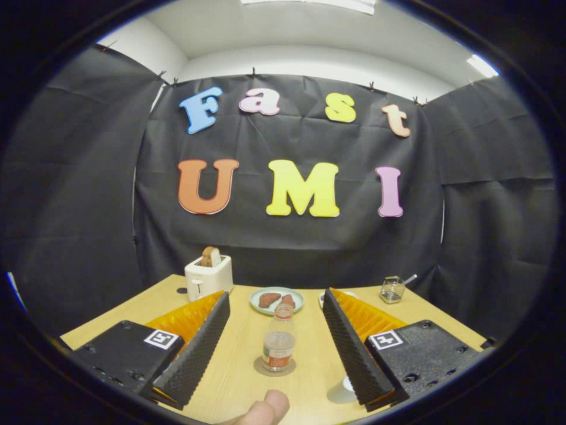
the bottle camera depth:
25.0cm
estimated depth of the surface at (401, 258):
87.5cm
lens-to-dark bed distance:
not in view
